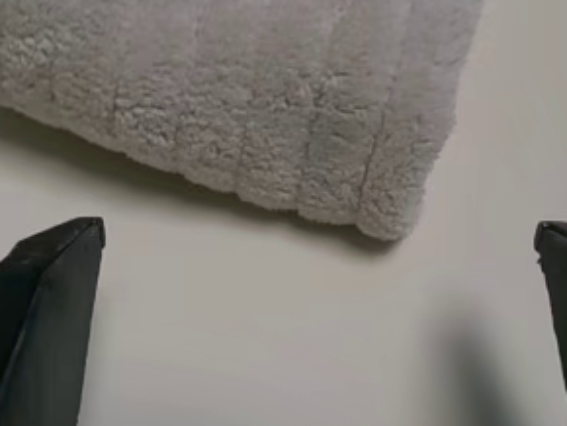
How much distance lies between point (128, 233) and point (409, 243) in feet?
0.191

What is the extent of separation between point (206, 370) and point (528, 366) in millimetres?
59

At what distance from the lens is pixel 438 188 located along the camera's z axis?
17.1 centimetres

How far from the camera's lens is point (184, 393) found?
138mm

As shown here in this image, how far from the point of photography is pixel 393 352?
145mm

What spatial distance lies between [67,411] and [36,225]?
0.223 ft

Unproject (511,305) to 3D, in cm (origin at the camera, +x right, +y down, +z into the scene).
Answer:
(4.4, 1.8, 15.3)

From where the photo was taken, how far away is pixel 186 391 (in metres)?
0.139

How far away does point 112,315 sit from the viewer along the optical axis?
0.147 meters

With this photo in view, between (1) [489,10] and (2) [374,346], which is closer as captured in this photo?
(2) [374,346]

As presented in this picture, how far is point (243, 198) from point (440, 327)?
4.7cm

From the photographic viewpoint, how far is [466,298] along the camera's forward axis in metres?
0.154

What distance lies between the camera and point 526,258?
0.526 ft

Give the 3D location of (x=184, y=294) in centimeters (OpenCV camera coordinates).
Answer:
(-1.9, 1.6, 15.1)

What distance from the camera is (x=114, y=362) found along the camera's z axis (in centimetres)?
14.1

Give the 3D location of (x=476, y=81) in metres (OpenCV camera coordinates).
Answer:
(0.048, -0.033, 0.194)

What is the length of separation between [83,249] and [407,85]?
0.065 metres

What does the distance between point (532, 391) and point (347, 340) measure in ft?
0.111

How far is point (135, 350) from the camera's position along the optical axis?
0.143m

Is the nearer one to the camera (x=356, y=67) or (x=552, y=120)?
(x=356, y=67)
